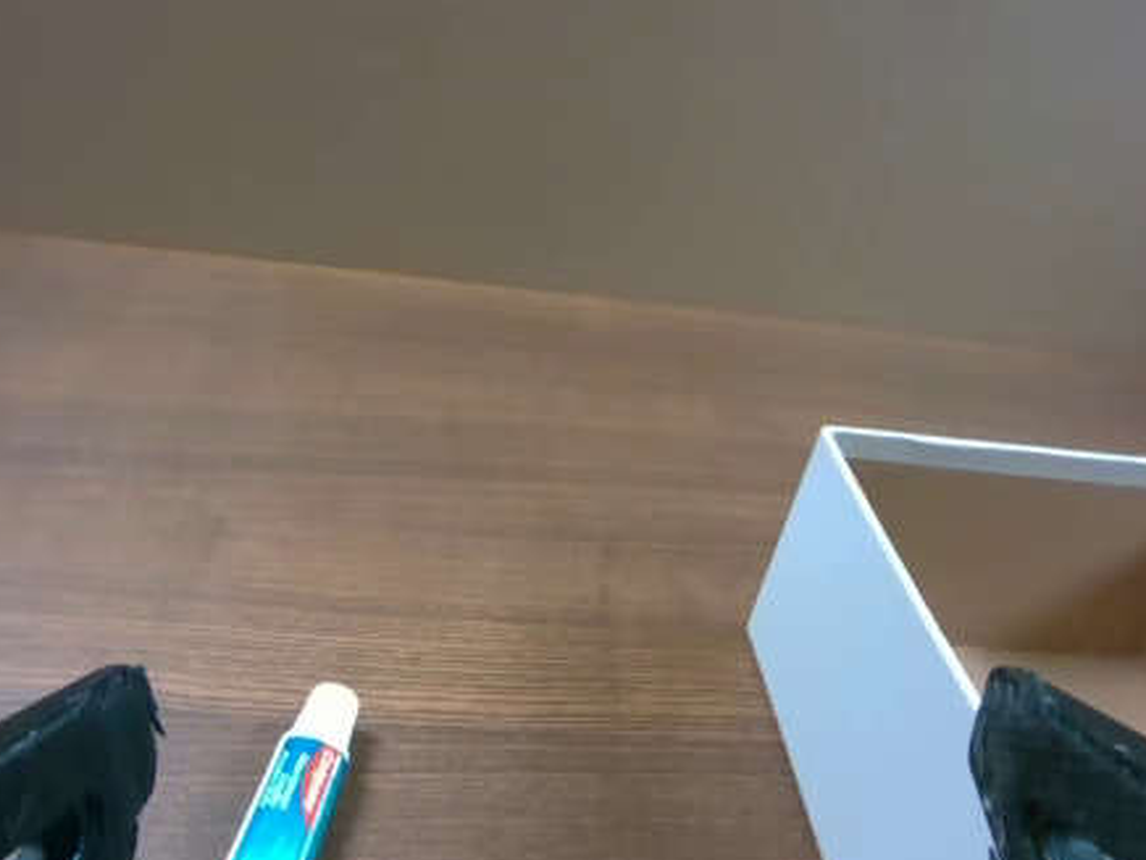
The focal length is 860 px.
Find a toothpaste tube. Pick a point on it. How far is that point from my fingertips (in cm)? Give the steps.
Where the fingertips would meet: at (560, 709), depth ≈ 9.5 cm
Toothpaste tube: at (266, 842), depth ≈ 22.8 cm
Forward = object depth − fingertip depth = 22.8 − 9.5 = 13.3 cm
Right of the fingertips ≈ -8.0 cm
Down from the fingertips ≈ 8.3 cm
Total distance = √(forward² + right² + down²) = √(13.3² + (-8.0)² + 8.3²) = 17.6 cm
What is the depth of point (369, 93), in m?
0.543
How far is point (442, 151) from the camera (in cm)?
56.5
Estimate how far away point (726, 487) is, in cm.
44.3
